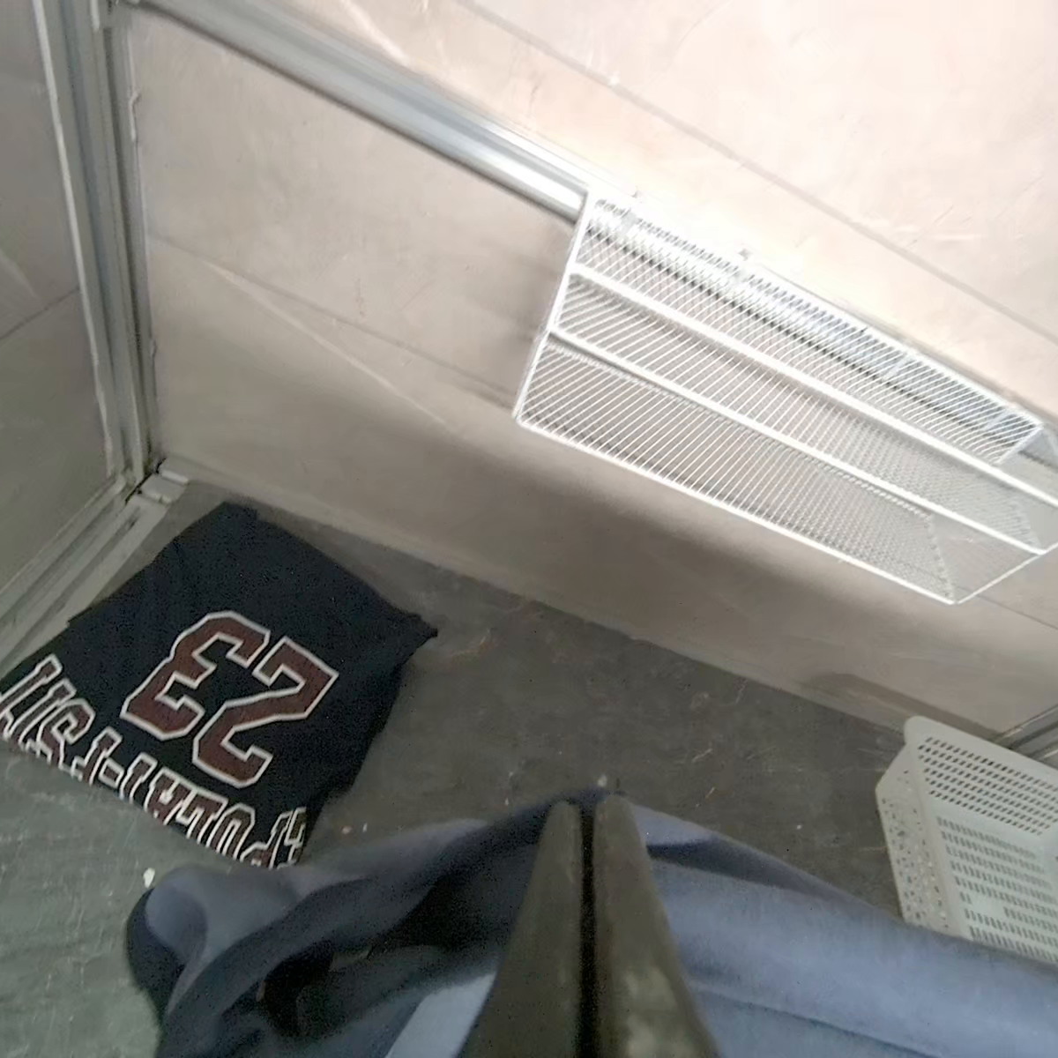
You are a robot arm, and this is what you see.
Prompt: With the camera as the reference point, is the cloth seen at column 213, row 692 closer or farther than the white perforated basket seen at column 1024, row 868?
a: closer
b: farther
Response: a

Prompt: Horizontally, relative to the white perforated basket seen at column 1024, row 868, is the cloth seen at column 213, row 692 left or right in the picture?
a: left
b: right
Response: a

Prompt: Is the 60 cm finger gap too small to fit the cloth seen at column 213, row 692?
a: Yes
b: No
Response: b

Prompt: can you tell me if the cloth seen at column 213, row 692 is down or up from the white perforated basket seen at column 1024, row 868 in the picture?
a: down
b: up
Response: b

